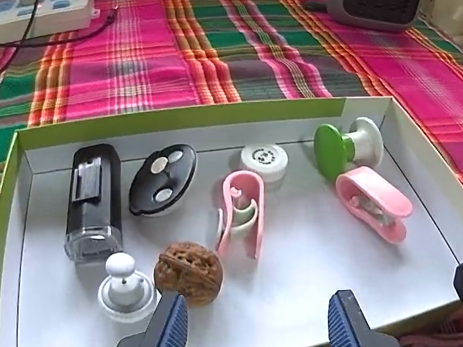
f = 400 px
1. If an object at the centre and the pink clip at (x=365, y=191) were listed from right to left, would the pink clip be listed after or before the centre object?
a. after
b. before
b
2. Suppose a sheet of paper hides the photo's left half. Would most of the pink clip be hidden?
a. yes
b. no
b
